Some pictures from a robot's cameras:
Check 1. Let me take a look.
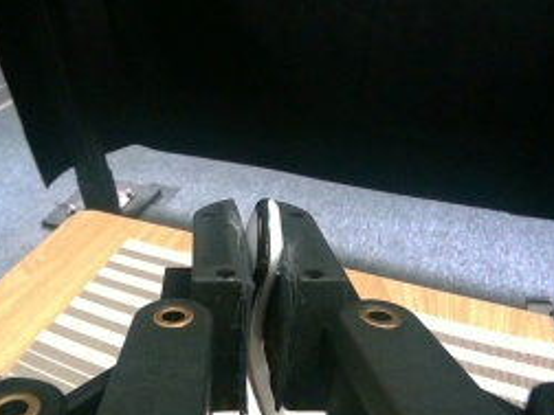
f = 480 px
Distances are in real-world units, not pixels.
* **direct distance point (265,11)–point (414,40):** 13.8 inches.
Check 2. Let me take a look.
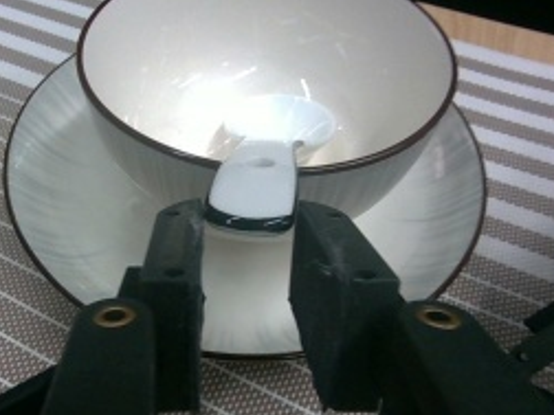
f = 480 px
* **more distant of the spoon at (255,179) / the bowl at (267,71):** The bowl.
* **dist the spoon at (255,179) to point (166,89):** 4.4 inches.
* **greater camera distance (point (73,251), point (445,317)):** Point (73,251).
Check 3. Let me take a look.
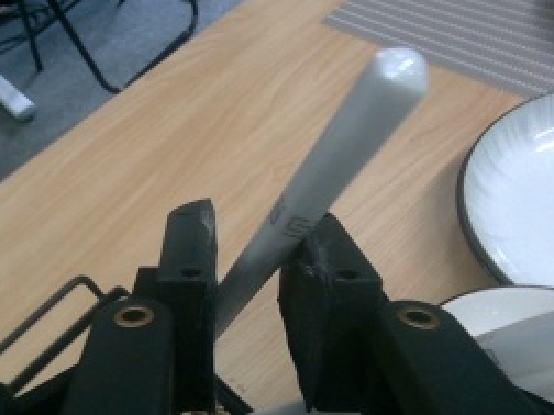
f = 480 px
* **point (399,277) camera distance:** 12.0 inches.
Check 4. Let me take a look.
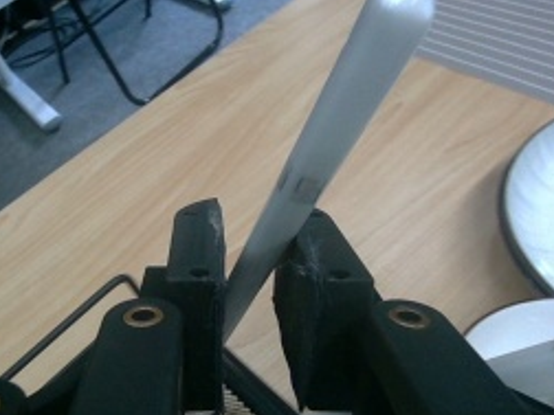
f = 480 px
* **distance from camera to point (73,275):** 13.4 inches.
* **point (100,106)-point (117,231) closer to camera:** Point (117,231).
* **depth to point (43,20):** 72.7 inches.
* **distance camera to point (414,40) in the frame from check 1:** 44.1 inches.
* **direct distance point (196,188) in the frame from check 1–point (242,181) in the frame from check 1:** 6.5 inches.
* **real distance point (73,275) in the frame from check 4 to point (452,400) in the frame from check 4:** 13.1 inches.
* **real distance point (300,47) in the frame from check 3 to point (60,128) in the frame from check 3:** 45.1 inches.
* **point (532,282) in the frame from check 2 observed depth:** 7.8 inches.
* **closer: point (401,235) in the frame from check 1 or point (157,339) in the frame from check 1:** Point (157,339) in the frame from check 1.
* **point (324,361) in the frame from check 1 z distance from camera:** 3.2 inches.
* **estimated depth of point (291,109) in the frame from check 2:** 7.3 inches.
